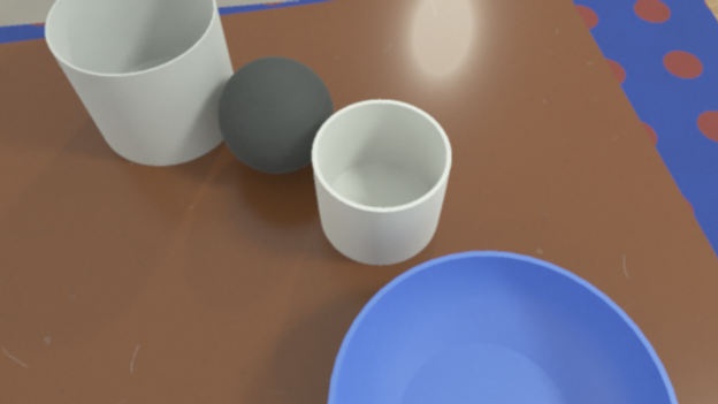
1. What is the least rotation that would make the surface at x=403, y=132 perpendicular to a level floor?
about 0 degrees
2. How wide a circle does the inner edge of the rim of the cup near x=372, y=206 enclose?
about 6.6 centimetres
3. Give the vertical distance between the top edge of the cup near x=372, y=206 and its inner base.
about 5.3 centimetres
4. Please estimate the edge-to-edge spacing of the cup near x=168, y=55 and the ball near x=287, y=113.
about 0.5 centimetres
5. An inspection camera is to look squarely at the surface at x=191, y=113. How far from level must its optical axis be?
about 1 degree
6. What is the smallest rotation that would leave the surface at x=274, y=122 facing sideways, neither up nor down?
about 42 degrees
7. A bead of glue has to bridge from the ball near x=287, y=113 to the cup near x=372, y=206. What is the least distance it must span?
about 0.6 centimetres
